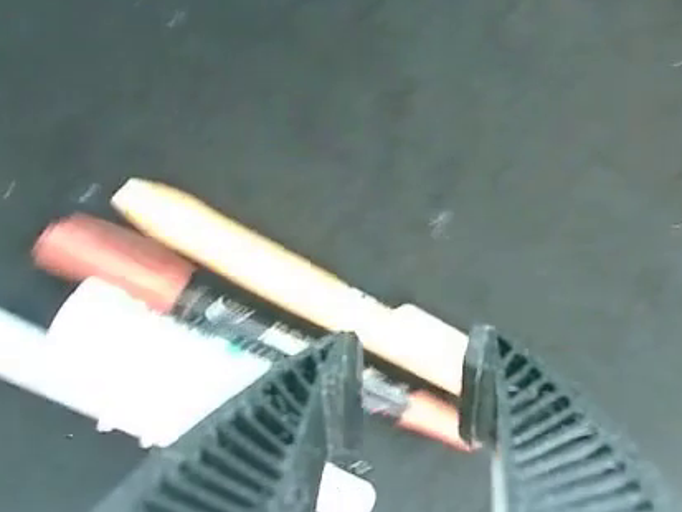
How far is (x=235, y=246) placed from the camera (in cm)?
22.1

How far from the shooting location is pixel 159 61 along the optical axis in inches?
8.95

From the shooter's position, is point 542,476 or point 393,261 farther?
point 393,261

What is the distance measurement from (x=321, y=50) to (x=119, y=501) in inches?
6.48

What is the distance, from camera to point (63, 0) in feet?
0.740

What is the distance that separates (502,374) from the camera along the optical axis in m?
0.118

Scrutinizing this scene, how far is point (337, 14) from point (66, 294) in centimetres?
11.7

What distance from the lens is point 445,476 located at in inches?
9.29

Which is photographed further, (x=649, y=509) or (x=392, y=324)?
(x=392, y=324)

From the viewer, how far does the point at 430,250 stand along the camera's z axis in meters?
0.233

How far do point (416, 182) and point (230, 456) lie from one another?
14.3 cm

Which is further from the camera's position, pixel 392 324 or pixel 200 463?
pixel 392 324

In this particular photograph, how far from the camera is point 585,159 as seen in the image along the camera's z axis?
23.5 centimetres

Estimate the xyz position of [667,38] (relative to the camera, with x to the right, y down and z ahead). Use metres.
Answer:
(0.107, -0.071, 0.236)

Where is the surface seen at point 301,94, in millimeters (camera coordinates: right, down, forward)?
(-12, -49, 230)

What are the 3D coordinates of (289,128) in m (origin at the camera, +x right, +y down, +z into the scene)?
(-0.016, -0.039, 0.230)

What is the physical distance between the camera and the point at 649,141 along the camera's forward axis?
0.236m

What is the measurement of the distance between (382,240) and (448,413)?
0.058 meters

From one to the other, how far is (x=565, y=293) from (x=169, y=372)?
0.124 meters

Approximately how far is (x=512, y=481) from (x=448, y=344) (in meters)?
0.135

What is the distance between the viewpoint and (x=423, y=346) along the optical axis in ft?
0.744
